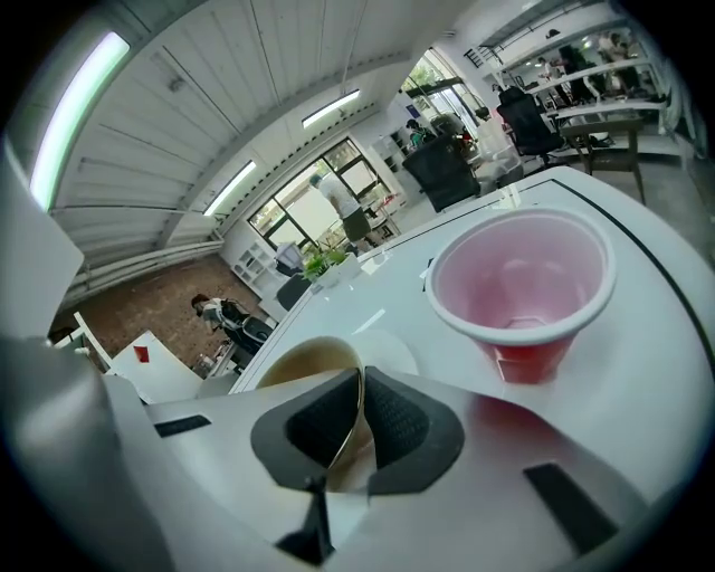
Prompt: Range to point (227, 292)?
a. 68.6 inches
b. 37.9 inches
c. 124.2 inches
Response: c. 124.2 inches

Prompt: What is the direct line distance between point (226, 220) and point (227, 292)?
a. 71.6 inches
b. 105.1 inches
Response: a. 71.6 inches

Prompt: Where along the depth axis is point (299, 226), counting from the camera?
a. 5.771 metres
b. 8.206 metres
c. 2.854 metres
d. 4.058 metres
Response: d. 4.058 metres

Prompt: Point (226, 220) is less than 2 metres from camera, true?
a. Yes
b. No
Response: b. No

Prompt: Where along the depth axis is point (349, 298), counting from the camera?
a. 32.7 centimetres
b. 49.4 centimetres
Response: a. 32.7 centimetres

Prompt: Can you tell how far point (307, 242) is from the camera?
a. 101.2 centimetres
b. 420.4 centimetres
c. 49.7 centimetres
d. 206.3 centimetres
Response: b. 420.4 centimetres

